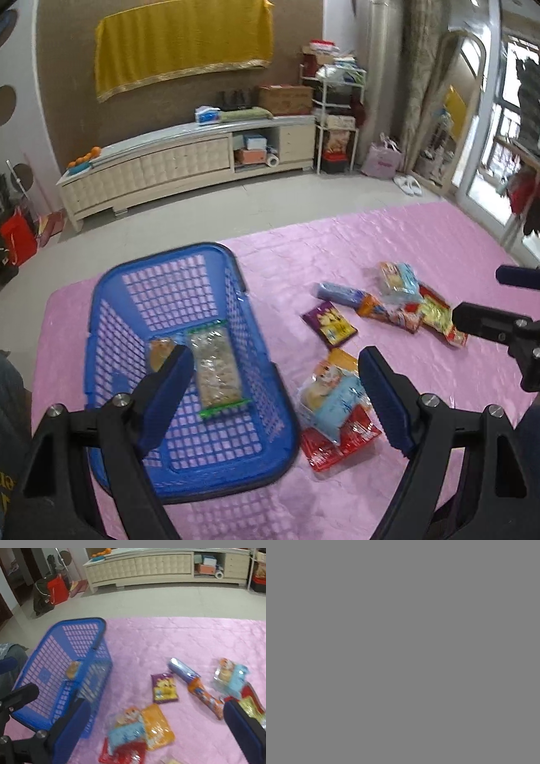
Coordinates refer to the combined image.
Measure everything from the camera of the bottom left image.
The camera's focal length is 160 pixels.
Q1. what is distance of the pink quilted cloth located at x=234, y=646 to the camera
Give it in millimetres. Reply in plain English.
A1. The pink quilted cloth located at x=234, y=646 sits 364 millimetres from the camera.

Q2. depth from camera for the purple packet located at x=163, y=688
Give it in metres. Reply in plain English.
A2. Along the camera's viewing axis, the purple packet located at x=163, y=688 is 0.334 metres out.

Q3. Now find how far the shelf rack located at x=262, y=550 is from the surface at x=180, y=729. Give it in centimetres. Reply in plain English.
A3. The direct distance between the surface at x=180, y=729 and the shelf rack located at x=262, y=550 works out to 166.1 centimetres.

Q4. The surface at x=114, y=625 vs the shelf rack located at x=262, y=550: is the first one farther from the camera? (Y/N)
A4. N

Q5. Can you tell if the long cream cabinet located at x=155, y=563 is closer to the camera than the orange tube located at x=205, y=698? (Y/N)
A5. N

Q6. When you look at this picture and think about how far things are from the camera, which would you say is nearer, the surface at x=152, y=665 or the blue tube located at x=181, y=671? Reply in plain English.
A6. Measured from the camera, the closer of the surface at x=152, y=665 and the blue tube located at x=181, y=671 is the blue tube located at x=181, y=671.

